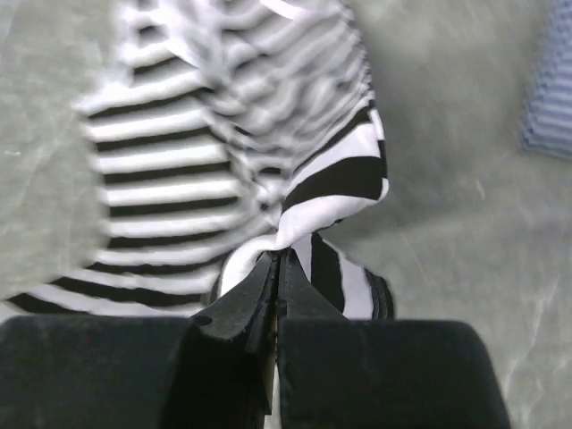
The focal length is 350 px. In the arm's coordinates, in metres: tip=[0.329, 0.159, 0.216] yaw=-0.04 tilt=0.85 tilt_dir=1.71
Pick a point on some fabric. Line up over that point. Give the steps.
Fabric: at (231, 122)
Where the gripper would land: (331, 221)
Error right in the image ≈ -0.103 m
Error up in the image ≈ 0.100 m
Image right, in the arm's axes = (cos(yaw), sin(yaw)) = (cos(-0.04), sin(-0.04)) = (0.999, -0.040)
Image up, in the arm's axes = (-sin(yaw), cos(yaw)) = (0.040, 0.999)
Move = error right × image right + error up × image up = -0.103 × (0.999, -0.040) + 0.100 × (0.040, 0.999) = (-0.099, 0.104) m
New position = tip + move = (0.329, 0.159) + (-0.099, 0.104) = (0.230, 0.263) m
Distance to move = √((-0.099)² + 0.104²) = 0.144 m
Already lined up (within 0.02 m)? 0.144 ≥ 0.02, so no
